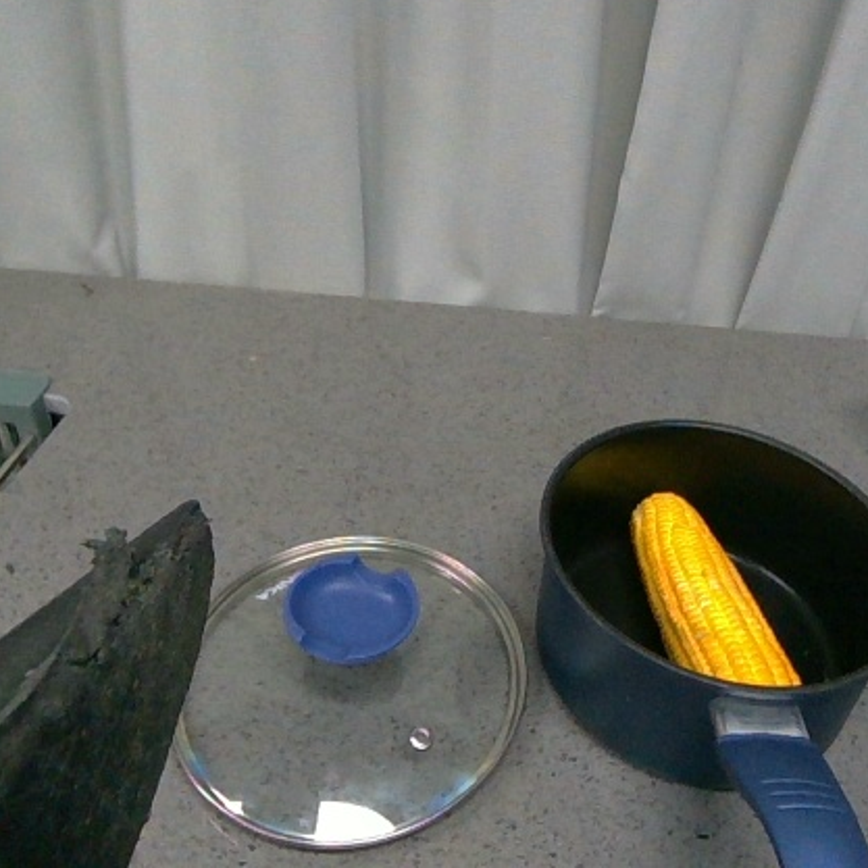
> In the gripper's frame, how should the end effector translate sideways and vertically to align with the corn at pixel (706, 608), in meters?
0.094 m right, 0.208 m down
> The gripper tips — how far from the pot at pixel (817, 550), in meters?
0.379 m
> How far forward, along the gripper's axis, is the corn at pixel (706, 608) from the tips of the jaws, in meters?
0.193 m
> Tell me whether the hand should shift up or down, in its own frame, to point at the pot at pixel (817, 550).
down
